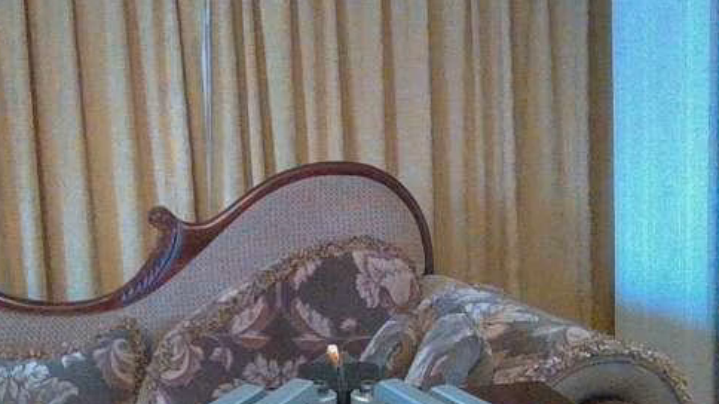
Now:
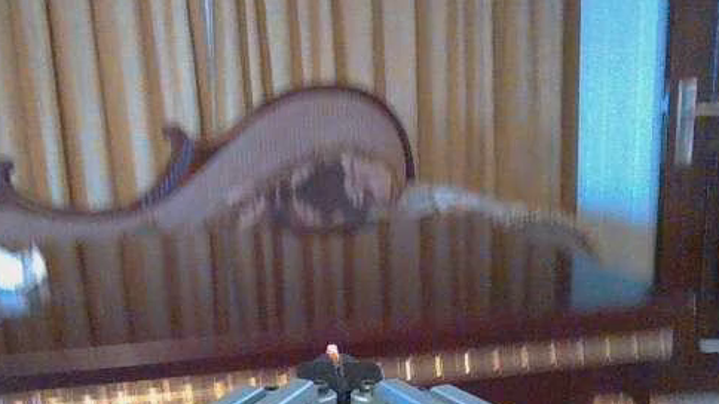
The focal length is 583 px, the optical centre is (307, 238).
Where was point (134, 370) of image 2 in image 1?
out of view
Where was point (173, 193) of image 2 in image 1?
[159, 285]
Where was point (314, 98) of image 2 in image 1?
[320, 177]
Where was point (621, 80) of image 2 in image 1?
[666, 160]
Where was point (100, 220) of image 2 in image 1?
[73, 316]
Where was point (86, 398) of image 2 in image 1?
out of view
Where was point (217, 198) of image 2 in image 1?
[209, 293]
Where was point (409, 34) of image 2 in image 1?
[423, 106]
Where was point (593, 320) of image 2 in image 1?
out of view
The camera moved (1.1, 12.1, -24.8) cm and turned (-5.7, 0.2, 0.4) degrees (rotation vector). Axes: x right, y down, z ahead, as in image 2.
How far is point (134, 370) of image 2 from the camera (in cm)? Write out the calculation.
In image 1: out of view, so can't triangulate
Estimated depth ~ 39.5 cm
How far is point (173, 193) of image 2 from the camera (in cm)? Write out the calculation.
In image 1: (159, 285)
Lens distortion: small
Corrected for the turn = (159, 285) rotated by (5.7, -0.2, -0.4) degrees = (157, 228)
Disparity in y = 228 - 193 = 35 px
Pixels from centre = 228 - 238 = -10 px
Depth = (focal length * move down - pixels from centre * move ahead) / disparity = (583 * 12.1 - (-10) * (-24.8)) / 35 = (7054.3 - 248) / 35 = 6806.3 / 35 = 194.5 cm
